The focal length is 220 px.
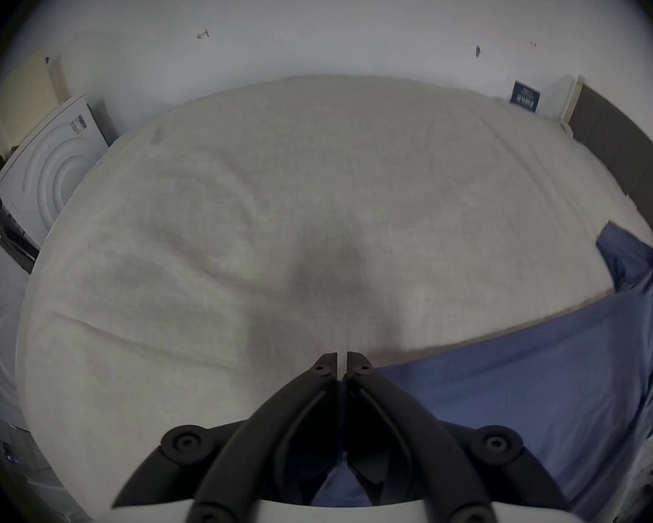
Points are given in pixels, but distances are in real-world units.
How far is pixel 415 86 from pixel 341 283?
639 mm

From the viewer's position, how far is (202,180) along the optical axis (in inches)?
9.06

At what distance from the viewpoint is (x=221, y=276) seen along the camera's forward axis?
0.162 metres

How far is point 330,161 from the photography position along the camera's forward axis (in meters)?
0.230

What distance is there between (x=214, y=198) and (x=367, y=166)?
171mm

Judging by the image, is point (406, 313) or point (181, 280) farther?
point (181, 280)

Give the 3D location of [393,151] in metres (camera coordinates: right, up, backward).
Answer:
(0.083, 0.139, -0.241)

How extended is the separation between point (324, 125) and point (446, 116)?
25.1cm

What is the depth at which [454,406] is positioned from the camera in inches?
4.16

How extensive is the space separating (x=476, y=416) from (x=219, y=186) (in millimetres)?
317

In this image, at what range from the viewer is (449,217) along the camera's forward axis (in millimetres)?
183

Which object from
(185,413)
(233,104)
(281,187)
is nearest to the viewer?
(185,413)

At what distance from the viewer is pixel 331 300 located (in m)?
0.150

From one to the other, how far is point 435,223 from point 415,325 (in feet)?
0.321

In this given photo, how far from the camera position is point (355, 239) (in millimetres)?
174

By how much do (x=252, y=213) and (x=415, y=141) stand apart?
23.7 cm

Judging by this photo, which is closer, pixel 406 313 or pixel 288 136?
pixel 406 313

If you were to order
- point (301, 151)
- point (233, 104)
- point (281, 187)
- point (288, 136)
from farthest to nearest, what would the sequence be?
point (233, 104)
point (288, 136)
point (301, 151)
point (281, 187)

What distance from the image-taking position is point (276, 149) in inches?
9.93

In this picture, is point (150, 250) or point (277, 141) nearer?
point (150, 250)

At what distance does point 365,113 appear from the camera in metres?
0.310

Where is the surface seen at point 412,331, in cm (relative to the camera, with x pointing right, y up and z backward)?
(5.8, -4.8, -13.5)

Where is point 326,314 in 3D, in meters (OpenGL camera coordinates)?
(0.000, -0.036, -0.145)
